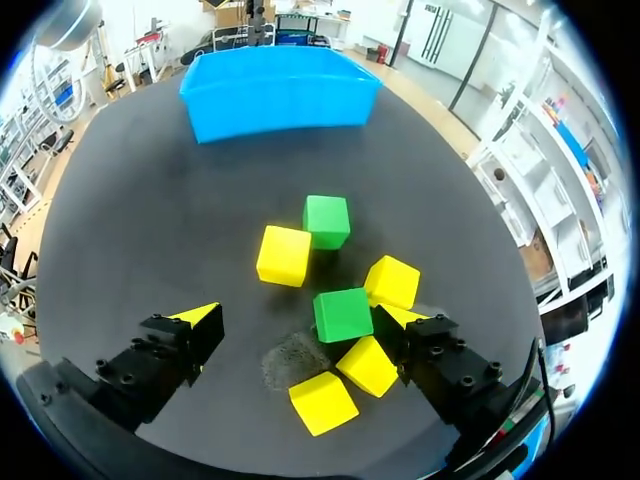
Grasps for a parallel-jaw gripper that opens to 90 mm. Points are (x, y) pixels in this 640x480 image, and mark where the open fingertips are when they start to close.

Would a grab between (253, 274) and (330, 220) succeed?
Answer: No

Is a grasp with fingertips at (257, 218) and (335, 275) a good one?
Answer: Yes

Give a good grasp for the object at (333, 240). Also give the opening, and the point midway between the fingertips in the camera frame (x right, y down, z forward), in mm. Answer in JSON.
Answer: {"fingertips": [[280, 223], [327, 266]], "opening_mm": 47, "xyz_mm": [-3, 8, 152]}

